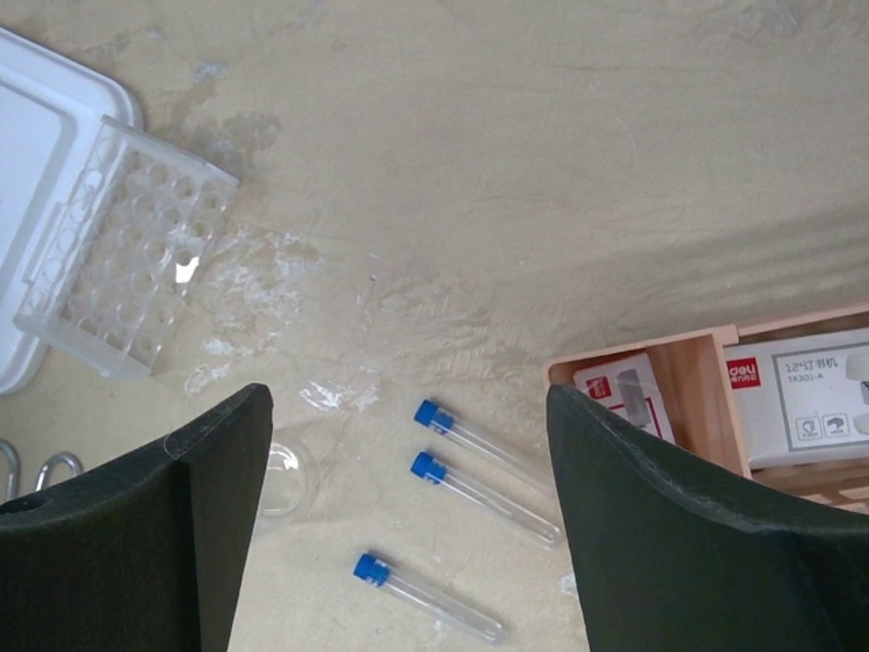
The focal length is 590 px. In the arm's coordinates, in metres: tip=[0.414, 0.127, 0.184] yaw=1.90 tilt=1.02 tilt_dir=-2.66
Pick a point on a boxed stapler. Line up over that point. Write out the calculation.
Boxed stapler: at (861, 387)
Where the gripper would land: (484, 396)
Error right in the picture ≈ 0.161 m
Error up in the picture ≈ 0.003 m
Picture right, in the arm's axes = (cos(yaw), sin(yaw)) = (cos(1.90), sin(1.90)) = (-0.323, 0.946)
Picture up, in the arm's axes = (-sin(yaw), cos(yaw)) = (-0.946, -0.323)
Move = error right × picture right + error up × picture up = 0.161 × (-0.323, 0.946) + 0.003 × (-0.946, -0.323) = (-0.055, 0.151) m
New position = tip + move = (0.414, 0.127) + (-0.055, 0.151) = (0.359, 0.278) m
Distance to move = √((-0.055)² + 0.151²) = 0.161 m
Lined up to begin with (within 0.02 m)? 0.161 ≥ 0.02, so no
